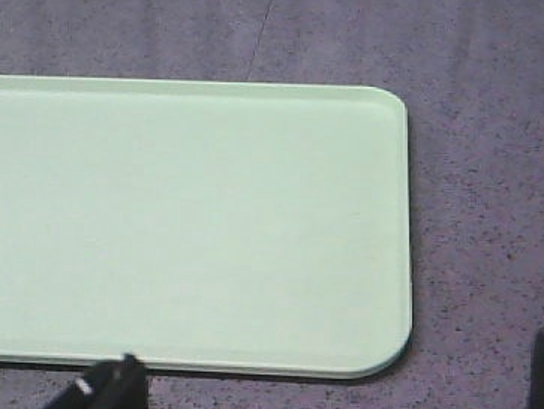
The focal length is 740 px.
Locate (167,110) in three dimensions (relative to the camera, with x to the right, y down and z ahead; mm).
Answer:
(-77, -70, 554)

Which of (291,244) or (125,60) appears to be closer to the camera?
(291,244)

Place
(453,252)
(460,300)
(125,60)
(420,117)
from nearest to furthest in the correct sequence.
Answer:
(460,300), (453,252), (420,117), (125,60)

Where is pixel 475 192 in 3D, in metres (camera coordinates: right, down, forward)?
(0.132, -0.008, 0.470)

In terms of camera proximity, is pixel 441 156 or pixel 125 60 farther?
pixel 125 60

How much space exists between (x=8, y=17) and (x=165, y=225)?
0.359 m

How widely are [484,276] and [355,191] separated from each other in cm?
10.3

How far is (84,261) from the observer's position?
1.425 ft

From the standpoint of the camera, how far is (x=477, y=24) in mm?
650

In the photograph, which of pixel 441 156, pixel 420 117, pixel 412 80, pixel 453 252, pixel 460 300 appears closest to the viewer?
pixel 460 300

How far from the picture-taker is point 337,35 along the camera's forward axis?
0.648 meters

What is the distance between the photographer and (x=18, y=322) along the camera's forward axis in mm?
403

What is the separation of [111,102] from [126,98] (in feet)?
0.038

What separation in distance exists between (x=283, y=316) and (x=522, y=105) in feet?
0.892

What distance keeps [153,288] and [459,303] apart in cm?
16.9

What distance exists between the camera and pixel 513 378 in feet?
1.176

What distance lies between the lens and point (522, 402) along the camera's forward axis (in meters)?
0.348

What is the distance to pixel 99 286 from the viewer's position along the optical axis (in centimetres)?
41.9

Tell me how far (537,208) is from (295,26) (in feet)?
0.993

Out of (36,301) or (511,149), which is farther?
(511,149)

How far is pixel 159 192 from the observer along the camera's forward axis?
1.571 ft

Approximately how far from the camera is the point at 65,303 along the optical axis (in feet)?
1.350

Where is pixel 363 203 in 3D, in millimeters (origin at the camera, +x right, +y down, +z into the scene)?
(58, -1, 464)
